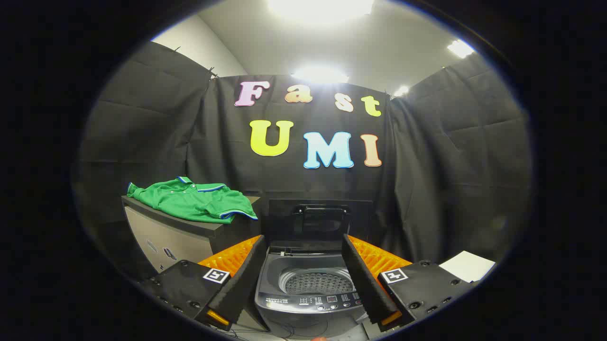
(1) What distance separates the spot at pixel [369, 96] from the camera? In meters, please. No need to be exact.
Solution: 1.24 meters.
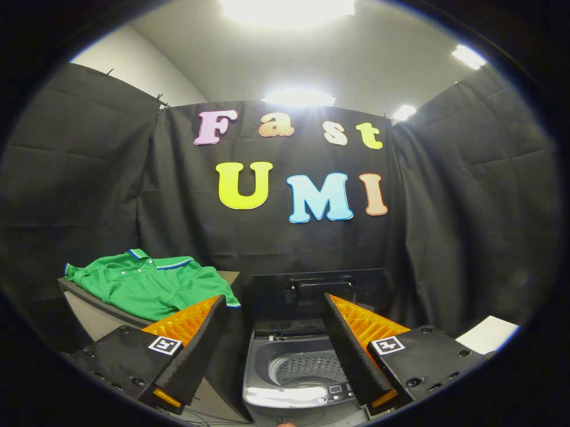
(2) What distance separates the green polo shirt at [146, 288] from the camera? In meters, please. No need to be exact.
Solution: 0.26 meters.
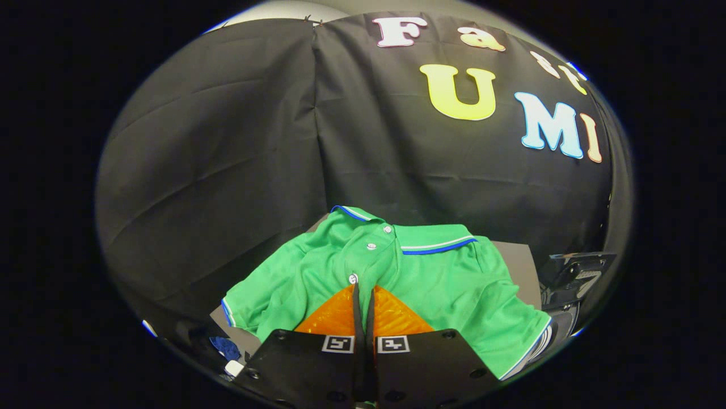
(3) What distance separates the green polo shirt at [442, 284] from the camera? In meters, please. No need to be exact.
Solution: 0.17 meters.
